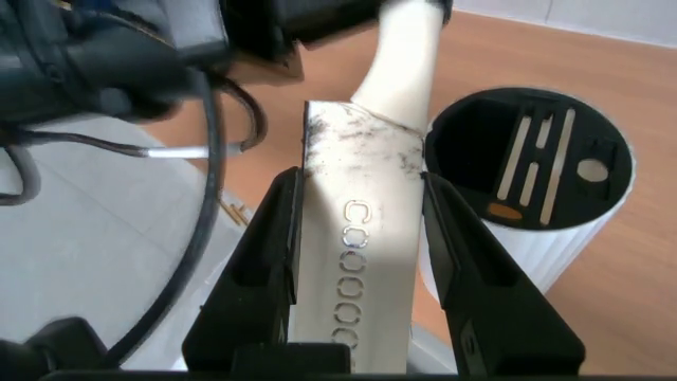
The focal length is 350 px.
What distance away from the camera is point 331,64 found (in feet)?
2.52

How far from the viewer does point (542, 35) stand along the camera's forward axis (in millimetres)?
653

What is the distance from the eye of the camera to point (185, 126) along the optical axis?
2.428 feet

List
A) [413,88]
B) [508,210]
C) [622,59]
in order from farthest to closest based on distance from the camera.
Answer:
1. [622,59]
2. [508,210]
3. [413,88]

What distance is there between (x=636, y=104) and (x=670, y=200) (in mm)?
185

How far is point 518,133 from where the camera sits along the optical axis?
0.917 ft

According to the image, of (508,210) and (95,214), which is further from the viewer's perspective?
(95,214)

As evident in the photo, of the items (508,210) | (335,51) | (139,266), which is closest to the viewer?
(508,210)

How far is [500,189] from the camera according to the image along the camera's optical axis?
10.05 inches

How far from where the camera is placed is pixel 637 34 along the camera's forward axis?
1.820ft

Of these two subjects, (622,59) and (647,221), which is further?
(622,59)

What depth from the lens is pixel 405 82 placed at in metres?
0.13

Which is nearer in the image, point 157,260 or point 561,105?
point 561,105

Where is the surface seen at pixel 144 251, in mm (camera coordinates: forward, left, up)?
(1085, 610, -196)

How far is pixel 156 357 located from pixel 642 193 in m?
1.34

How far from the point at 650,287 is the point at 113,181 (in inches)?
43.62

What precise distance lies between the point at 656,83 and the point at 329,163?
26.92 inches

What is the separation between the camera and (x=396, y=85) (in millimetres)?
133

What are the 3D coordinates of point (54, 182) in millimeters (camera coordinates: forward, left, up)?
(828, 687, 17)

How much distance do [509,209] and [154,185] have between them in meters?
1.02

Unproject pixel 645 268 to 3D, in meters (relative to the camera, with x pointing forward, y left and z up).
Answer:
(0.387, -0.353, -0.090)

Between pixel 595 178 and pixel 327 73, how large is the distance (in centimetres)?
59.3

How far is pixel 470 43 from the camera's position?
0.72m
